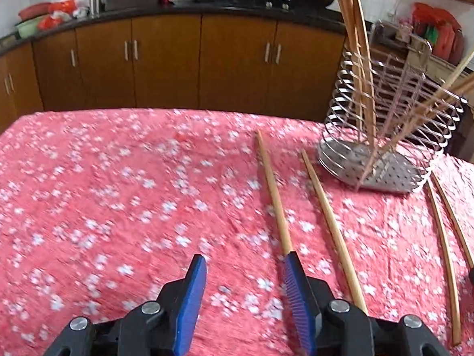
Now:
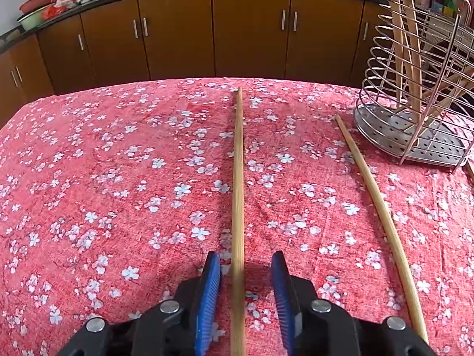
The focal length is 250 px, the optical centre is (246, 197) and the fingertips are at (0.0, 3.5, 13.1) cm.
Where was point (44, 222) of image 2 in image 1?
[47, 225]
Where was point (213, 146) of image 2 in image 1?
[195, 172]
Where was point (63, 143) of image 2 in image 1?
[64, 158]
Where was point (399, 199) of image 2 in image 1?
[351, 219]
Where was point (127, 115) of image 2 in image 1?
[121, 139]
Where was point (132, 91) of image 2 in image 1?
[125, 117]
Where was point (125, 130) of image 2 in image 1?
[120, 152]
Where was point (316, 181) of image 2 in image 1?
[279, 204]
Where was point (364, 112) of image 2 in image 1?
[325, 147]
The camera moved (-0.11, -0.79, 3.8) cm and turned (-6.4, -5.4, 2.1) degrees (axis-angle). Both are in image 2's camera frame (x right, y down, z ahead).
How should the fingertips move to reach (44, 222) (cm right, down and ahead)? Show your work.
Same point in image 1: (47, 225)
Lens distortion: noticeable, but triangulation still works here
Without the rotation = (47, 225) rotated by (6.4, 5.4, -2.1) degrees = (85, 202)
Shift in x = 85 − 44 = 41 px
Pixels from centre = 85 − 246 = -161 px
Depth = (focal length × move right − pixels from centre × move ahead) / shift = (250 × (-0.11) − (-161) × 3.8) / 41 = (-27.5 − (-611.8)) / 41 = 584.3 / 41 = 14.3 cm
Right of the camera ≈ -15.3 cm
Down from the camera ≈ 1.9 cm
Offset = (right, down, depth) − fingertips = (-15.3, 1.9, 14.3) − (0.0, 3.5, 13.1) = (-15.3, -1.6, 1.2) cm
Between the fingers? no
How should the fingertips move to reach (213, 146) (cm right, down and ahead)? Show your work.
Same point in image 1: (195, 172)
Lens distortion: small
Without the rotation = (195, 172) rotated by (6.4, 5.4, -2.1) degrees = (217, 145)
Shift in x = 217 − 213 = 4 px, too small to triangulate
Depth by eye ≈ 19.2 cm
Right of the camera = (x − centre x) × depth / focal length = (213 − 246) × 19.2 / 250 = -2.5 cm
Down from the camera = (y − centre y) × depth / focal length = (146 − 197) × 19.2 / 250 = -3.9 cm
Offset = (right, down, depth) − fingertips = (-2.5, -3.9, 19.2) − (0.0, 3.5, 13.1) = (-2.5, -7.4, 6.1) cm
Between the fingers? no
